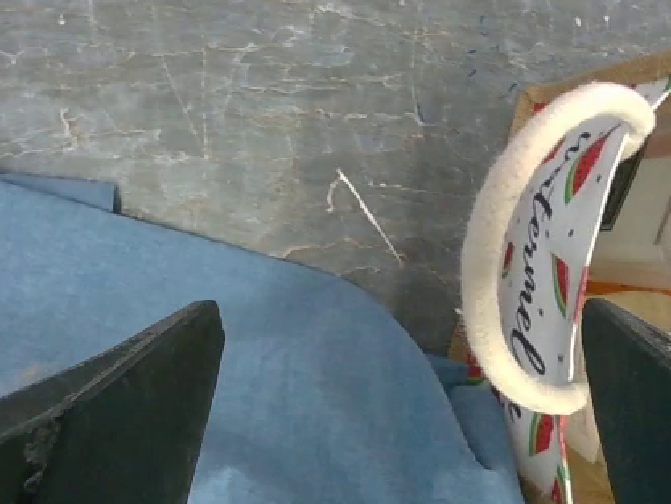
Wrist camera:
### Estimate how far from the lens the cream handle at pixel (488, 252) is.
16.1 centimetres

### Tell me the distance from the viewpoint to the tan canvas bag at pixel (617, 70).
29.1 centimetres

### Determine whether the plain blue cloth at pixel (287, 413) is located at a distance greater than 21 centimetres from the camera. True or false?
true

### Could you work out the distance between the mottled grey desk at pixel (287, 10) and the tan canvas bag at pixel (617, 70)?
18.8 centimetres

